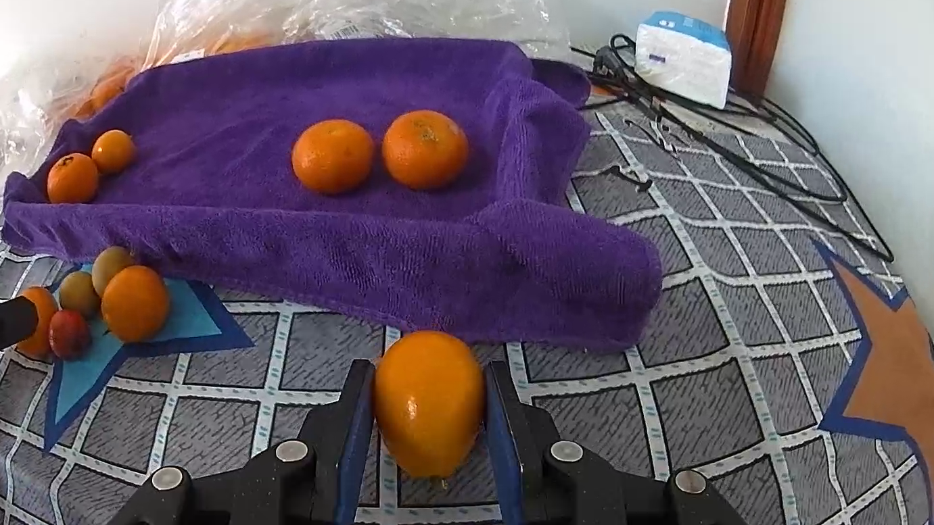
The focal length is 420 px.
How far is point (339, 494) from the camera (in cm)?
6.8
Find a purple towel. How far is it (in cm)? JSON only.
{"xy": [489, 256], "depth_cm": 13.0}
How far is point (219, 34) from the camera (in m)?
0.331
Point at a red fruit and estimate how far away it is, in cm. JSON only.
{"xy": [76, 332], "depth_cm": 13.7}
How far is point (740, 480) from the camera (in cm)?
9.2
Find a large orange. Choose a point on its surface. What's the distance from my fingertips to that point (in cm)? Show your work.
Where the fingertips would meet: at (431, 382), depth: about 12.9 cm
Large orange: at (426, 149), depth: about 18.0 cm
Forward = object depth - fingertip depth = 18.0 - 12.9 = 5.1 cm
Right of the fingertips: about -0.2 cm
Down from the fingertips: about -8.9 cm
Straight-line distance = sqrt(forward^2 + right^2 + down^2) = sqrt(5.1^2 + (-0.2)^2 + (-8.9)^2) = 10.3 cm
